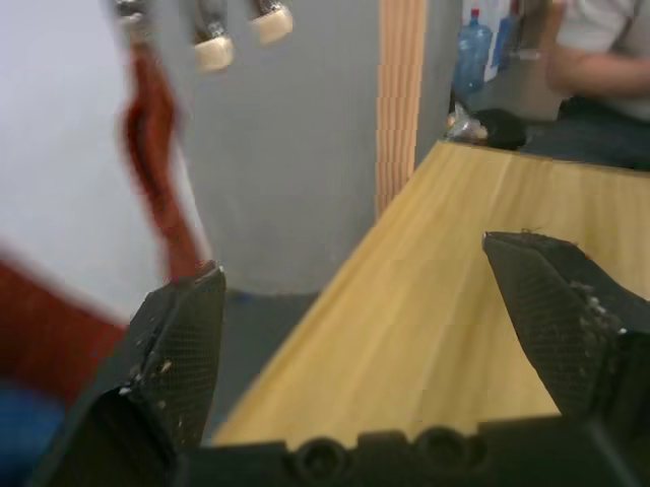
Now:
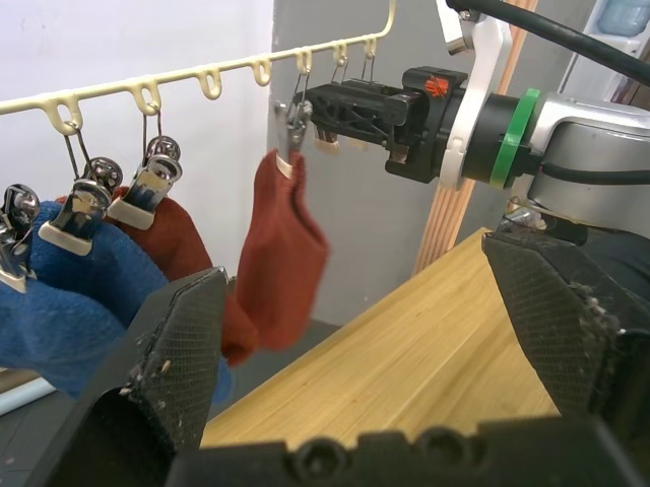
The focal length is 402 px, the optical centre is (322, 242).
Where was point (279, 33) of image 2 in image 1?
out of view
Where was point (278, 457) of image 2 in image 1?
on the gripper
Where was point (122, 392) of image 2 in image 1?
on the gripper
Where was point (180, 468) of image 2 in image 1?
on the gripper
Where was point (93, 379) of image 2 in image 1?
on the gripper
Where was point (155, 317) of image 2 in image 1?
on the gripper
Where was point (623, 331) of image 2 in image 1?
on the gripper
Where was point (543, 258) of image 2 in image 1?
on the gripper
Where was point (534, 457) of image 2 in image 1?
on the gripper
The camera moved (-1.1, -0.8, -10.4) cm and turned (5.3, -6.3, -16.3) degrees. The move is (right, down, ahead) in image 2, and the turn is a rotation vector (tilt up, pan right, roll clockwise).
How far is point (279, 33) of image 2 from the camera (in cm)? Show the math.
In image 1: out of view, so can't triangulate
Depth ≈ 97.1 cm
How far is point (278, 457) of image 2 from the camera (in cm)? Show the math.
In image 1: it moves with the camera, so can't triangulate
Depth ≈ 5.2 cm
